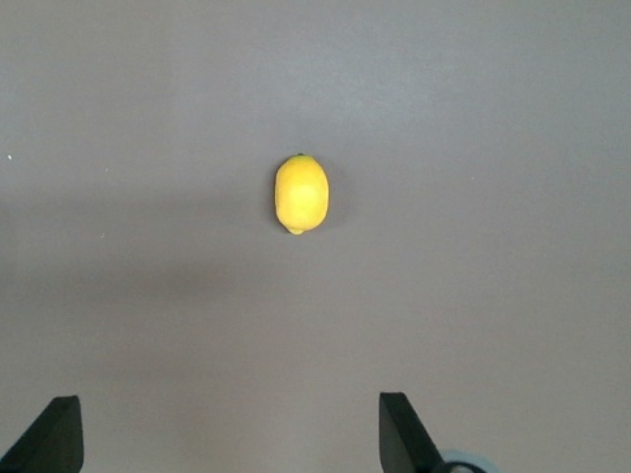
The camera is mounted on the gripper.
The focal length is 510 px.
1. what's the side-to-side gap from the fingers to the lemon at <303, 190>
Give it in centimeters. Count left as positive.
-5.7
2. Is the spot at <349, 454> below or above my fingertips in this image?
below
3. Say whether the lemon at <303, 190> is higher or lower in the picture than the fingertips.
higher
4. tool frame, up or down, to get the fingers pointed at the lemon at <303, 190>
up
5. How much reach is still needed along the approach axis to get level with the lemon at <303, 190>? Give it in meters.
0.394
